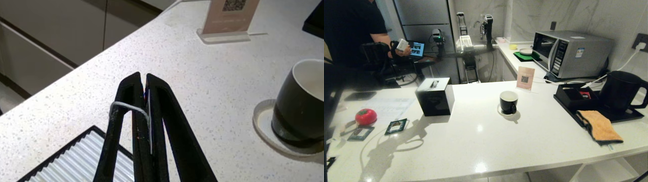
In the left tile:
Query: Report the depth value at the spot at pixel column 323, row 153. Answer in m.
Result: 0.48m
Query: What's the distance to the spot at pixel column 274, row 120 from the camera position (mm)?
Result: 482mm
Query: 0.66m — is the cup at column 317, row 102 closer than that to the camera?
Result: yep
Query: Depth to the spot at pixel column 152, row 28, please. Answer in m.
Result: 0.63m
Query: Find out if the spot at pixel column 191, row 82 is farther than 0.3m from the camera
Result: yep
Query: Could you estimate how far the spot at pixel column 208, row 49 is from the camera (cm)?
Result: 62cm
